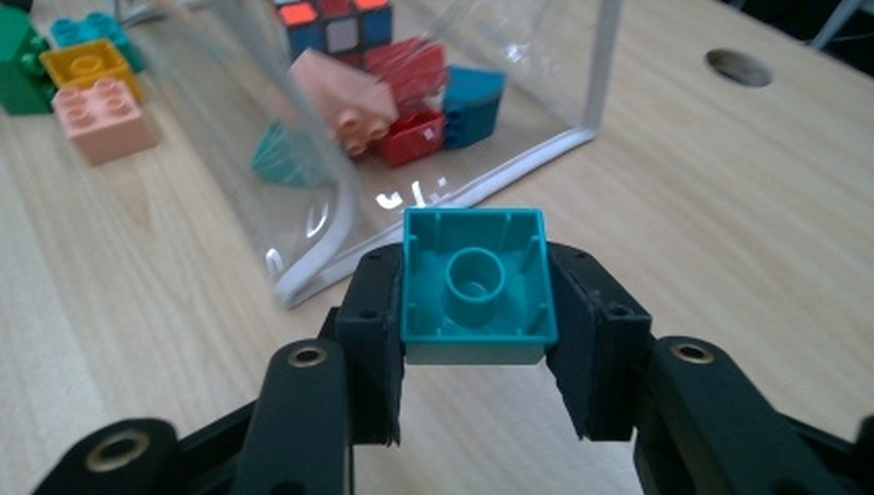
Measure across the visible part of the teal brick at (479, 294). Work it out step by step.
Actual size ~ 3.3 cm
Edges: (479, 209), (479, 364)
Size in pixels = 364 - 209 = 155 px
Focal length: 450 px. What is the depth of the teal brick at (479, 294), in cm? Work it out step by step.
Depth = focal length * actual size / size in pixels = 450 * 3.3 / 155 = 9.6 cm
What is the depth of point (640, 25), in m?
0.357
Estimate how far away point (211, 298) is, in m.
0.184
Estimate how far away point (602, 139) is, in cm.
26.8
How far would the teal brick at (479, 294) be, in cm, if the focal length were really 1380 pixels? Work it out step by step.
Depth = focal length * actual size / size in pixels = 1380 * 3.3 / 155 = 29.4 cm
